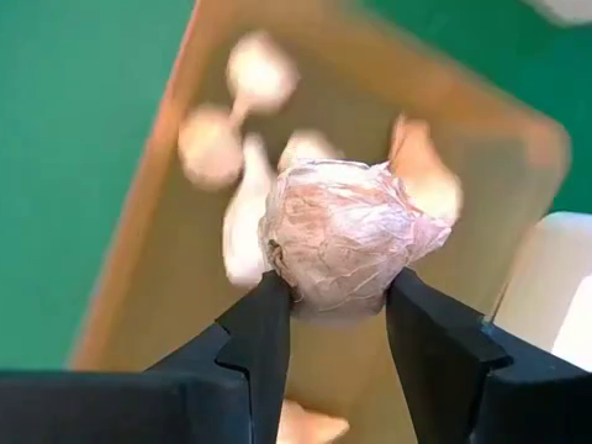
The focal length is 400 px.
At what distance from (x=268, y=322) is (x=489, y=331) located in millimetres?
40

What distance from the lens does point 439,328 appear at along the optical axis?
7.2cm

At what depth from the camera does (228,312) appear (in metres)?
0.079

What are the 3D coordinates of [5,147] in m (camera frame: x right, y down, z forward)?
(-0.145, -0.037, 0.200)

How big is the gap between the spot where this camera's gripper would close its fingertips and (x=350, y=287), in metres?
0.017

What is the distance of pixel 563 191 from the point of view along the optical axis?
0.286 metres

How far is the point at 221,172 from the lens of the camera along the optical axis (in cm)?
20.6

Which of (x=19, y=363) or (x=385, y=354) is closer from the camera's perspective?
(x=19, y=363)

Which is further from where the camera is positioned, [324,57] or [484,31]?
[484,31]

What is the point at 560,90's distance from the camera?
26.8 centimetres

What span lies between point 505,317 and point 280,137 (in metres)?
0.199

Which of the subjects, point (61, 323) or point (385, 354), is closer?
point (61, 323)

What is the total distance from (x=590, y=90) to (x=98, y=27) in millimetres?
312

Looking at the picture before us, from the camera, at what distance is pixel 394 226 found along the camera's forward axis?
0.091 m

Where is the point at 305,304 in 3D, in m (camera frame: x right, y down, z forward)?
(0.002, 0.020, 0.096)

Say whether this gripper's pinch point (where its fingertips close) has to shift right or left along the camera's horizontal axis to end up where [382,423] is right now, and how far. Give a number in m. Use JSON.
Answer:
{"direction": "right", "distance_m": 0.043}

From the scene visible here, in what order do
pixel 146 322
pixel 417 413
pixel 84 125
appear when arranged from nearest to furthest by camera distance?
pixel 417 413
pixel 84 125
pixel 146 322

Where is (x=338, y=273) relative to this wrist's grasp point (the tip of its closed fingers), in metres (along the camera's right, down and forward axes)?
(-0.002, -0.008, -0.018)

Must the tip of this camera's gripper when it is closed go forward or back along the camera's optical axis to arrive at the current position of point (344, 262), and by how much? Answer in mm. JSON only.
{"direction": "back", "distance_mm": 19}

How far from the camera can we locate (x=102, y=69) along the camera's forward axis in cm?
20.3

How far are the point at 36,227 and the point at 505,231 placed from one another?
0.291 m

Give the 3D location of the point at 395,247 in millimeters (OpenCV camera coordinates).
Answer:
(23, 6, 91)

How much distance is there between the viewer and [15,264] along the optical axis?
21.3 centimetres

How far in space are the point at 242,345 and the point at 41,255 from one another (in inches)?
7.75

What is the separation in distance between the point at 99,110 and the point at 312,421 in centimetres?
22.4

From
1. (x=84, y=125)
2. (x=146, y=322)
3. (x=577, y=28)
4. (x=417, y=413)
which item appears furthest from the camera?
(x=577, y=28)

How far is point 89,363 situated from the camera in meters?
0.227
